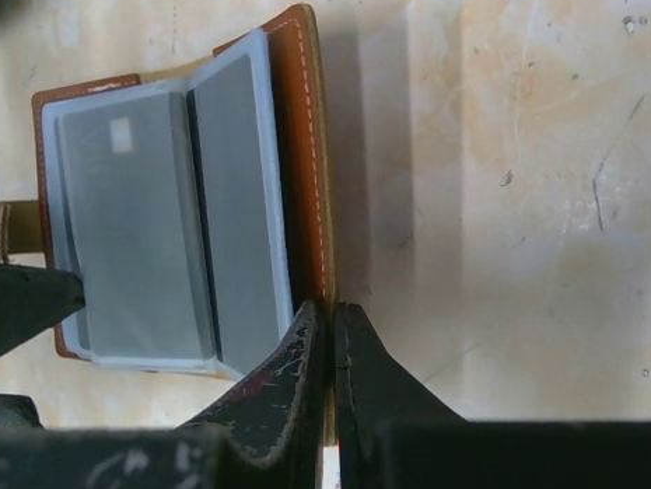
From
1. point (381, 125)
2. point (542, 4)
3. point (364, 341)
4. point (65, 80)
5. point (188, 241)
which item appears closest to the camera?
point (364, 341)

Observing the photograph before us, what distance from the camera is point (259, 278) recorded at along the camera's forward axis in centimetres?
16.3

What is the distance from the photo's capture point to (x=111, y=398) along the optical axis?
0.245 meters

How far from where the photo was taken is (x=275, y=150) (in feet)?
0.485

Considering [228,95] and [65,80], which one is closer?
[228,95]

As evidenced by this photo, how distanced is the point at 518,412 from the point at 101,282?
0.471 ft

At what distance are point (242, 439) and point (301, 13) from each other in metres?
0.103

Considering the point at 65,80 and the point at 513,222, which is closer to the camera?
the point at 513,222

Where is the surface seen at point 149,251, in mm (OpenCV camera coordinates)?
(-57, 2, 200)

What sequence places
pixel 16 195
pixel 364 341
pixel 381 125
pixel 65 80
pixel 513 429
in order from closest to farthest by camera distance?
pixel 513 429 < pixel 364 341 < pixel 381 125 < pixel 65 80 < pixel 16 195

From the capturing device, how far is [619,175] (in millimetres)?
131

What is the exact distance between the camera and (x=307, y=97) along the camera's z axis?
5.56 inches

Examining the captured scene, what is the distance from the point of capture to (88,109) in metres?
0.204

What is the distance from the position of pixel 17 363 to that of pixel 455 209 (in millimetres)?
224

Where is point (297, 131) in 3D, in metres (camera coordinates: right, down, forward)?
(-0.007, -0.027, 0.146)

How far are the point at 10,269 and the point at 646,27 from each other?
0.204 metres

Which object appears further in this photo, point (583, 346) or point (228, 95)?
point (228, 95)

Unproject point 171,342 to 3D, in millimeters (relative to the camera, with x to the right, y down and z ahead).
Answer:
(-50, 32, 200)

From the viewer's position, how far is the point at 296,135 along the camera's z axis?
147 millimetres

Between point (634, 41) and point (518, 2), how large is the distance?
0.028m

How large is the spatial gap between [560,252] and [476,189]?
2.6 cm

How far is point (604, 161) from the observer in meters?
0.133

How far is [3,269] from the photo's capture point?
0.211 metres
